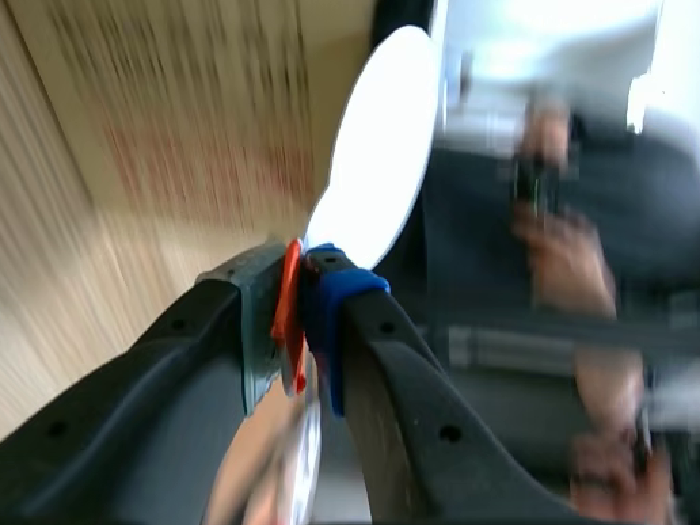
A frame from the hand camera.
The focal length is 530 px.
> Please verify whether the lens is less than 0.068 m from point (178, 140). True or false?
False
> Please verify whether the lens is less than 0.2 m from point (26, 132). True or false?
True
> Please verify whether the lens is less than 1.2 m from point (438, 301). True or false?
True
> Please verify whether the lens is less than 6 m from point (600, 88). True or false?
True
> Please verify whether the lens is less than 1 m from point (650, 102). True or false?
False
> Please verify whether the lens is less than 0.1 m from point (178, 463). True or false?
True
